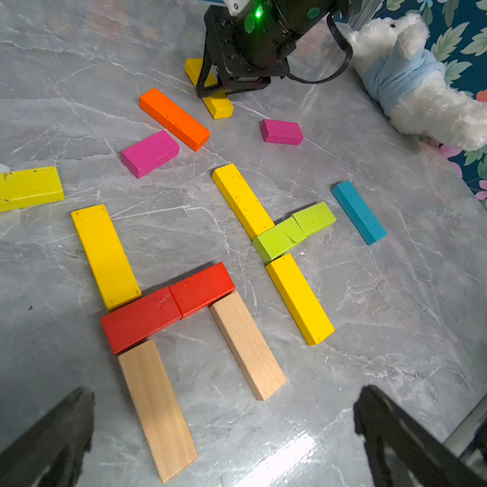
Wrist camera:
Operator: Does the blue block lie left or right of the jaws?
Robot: Right, no doubt.
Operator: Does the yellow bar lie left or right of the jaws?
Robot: Left, no doubt.
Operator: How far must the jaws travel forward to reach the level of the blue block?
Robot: Around 292mm to go.
